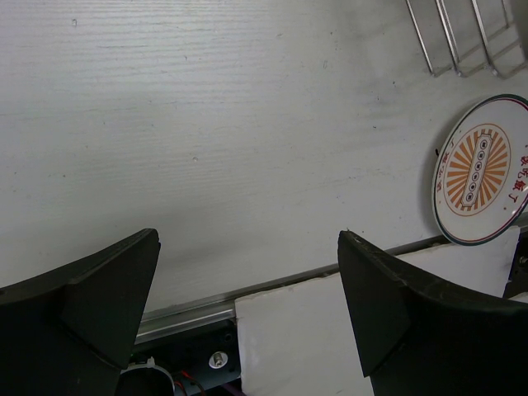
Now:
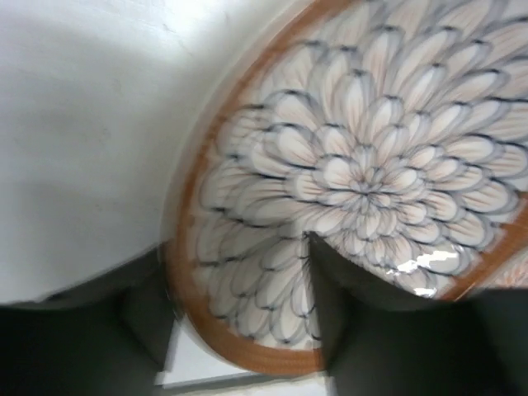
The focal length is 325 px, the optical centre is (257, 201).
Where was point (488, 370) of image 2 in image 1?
on the gripper
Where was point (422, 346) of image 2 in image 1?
on the gripper
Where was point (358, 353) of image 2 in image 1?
on the gripper
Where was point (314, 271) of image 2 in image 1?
on the gripper
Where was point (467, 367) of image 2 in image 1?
on the gripper
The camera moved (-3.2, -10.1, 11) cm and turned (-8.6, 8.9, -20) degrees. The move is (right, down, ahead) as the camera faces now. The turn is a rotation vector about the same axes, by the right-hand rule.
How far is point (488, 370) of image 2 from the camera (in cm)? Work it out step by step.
In image 1: it moves with the camera, so can't triangulate
Estimated depth: about 3.4 cm
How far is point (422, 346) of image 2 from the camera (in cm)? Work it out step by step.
In image 1: it moves with the camera, so can't triangulate
Estimated depth: about 4.6 cm
